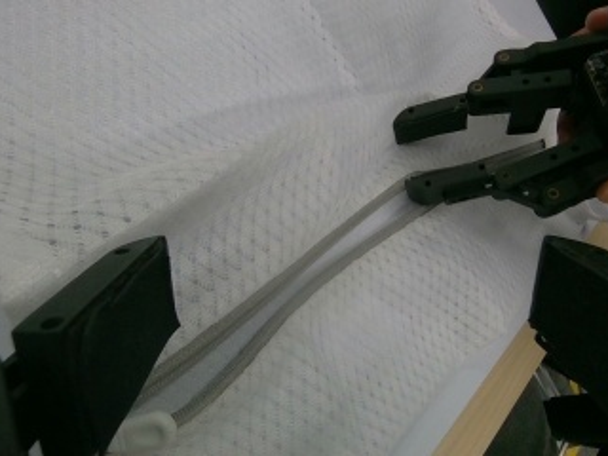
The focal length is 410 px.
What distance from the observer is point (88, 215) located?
142mm

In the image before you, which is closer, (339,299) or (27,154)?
(27,154)

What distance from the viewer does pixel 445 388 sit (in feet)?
0.724

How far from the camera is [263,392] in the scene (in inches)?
6.56

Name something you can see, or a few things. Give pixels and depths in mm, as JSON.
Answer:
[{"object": "zipper", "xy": [306, 266], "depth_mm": 192}]

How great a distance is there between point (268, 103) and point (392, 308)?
0.120 metres

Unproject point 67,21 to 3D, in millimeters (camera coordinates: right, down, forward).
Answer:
(-91, -80, 159)

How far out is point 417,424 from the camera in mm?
206

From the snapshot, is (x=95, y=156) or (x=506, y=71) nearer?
(x=95, y=156)

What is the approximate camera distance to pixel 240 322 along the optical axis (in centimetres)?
16.9

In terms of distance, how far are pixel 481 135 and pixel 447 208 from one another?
0.221 ft

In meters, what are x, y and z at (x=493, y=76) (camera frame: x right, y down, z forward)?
(0.107, -0.085, 0.230)

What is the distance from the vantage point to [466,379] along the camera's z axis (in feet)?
0.759

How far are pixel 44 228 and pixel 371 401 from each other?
0.501ft

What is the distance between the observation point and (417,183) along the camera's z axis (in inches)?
8.78

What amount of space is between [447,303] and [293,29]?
172mm

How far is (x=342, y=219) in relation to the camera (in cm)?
20.9
